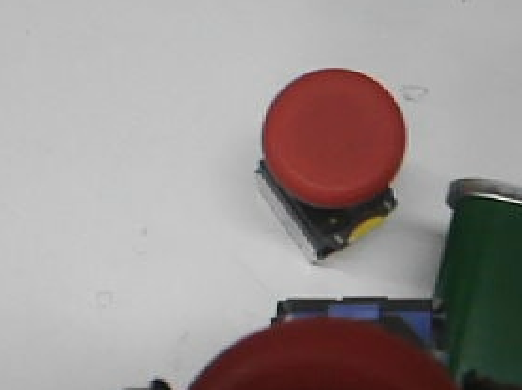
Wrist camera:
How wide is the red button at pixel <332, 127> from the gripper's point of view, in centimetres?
3.7 cm
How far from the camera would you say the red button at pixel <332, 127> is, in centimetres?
24.2 cm
